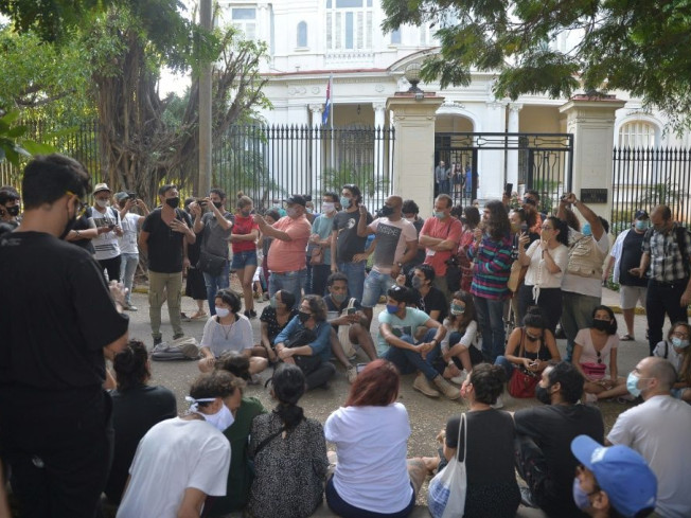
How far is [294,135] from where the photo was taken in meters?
15.8

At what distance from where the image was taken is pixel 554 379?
4798mm

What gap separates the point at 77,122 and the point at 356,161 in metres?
8.16

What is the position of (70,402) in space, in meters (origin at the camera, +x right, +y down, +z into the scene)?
(-1.13, 0.59, 3.08)

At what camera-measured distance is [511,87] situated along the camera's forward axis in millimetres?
10312

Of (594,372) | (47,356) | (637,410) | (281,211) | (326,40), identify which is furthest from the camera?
(326,40)

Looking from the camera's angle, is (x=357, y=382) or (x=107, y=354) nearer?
(x=107, y=354)

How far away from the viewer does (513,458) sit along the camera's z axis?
4529 millimetres

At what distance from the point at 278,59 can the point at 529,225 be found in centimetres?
2449

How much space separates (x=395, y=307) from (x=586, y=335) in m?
1.90

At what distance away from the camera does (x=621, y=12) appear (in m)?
8.28

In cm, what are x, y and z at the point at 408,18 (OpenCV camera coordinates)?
(86, -326, 1009)

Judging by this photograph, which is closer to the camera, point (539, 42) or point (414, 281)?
point (414, 281)

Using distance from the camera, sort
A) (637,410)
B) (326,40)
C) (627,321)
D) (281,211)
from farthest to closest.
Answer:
(326,40), (281,211), (627,321), (637,410)

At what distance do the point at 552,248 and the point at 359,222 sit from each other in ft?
8.43

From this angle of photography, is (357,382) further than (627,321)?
No

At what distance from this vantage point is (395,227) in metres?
9.17

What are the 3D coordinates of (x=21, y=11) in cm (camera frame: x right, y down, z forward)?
(-225, -173, 522)

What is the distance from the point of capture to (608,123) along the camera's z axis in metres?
14.2

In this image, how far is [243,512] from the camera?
4838mm

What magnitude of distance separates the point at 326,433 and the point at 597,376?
12.0ft

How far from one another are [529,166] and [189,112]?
6.68 metres

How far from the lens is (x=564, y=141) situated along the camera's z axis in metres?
15.3
